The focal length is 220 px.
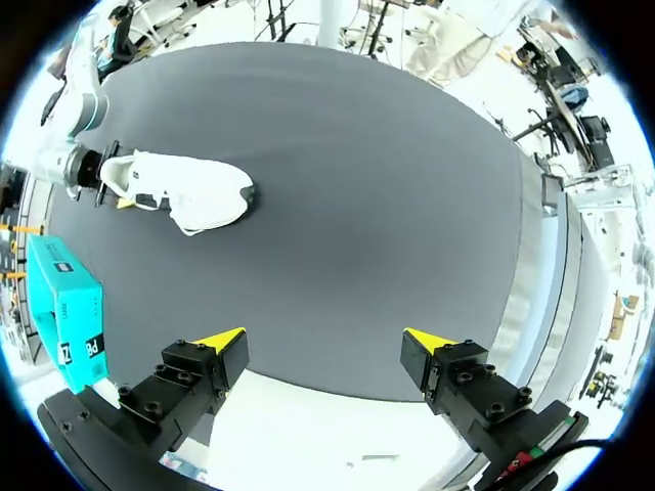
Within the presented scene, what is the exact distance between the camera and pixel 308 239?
321 millimetres

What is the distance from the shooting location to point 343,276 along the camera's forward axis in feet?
1.062

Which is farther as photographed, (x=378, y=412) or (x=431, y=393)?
(x=378, y=412)

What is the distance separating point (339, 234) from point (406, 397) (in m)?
0.336

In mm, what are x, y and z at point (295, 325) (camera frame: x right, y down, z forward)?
(-47, 115, 317)

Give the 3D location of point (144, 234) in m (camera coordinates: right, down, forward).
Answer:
(-0.341, -0.030, 0.301)

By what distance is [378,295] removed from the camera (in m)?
0.327

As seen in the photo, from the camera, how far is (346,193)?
0.326 metres

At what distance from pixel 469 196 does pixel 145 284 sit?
2.103 ft

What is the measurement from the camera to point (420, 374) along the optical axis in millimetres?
81

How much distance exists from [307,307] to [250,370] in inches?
6.12

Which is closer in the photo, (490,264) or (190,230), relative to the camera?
(190,230)

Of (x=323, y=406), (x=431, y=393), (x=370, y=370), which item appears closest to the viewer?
(x=431, y=393)

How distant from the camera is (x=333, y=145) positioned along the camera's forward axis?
0.327 metres

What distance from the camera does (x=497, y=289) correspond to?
1.134 ft

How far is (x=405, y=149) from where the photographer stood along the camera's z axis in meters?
0.336

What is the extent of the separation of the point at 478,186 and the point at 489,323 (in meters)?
0.288
